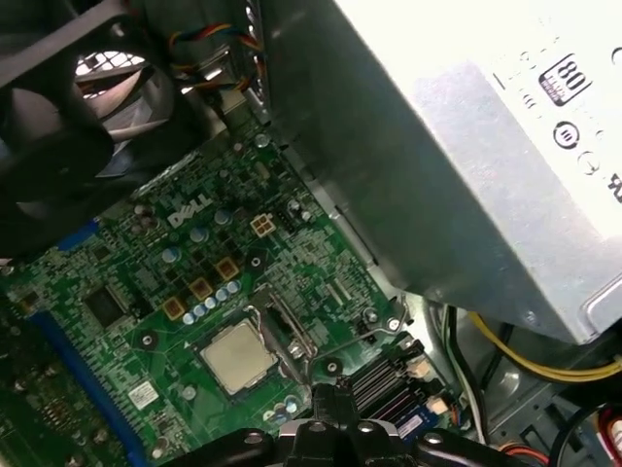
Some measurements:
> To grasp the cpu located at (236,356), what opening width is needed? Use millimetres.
Something like 33 millimetres.
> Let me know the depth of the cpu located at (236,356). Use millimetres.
Maybe 215 millimetres.
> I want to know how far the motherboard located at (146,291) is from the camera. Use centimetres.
Depth: 21.8 centimetres.
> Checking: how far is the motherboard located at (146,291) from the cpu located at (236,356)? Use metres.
The distance is about 0.063 metres.
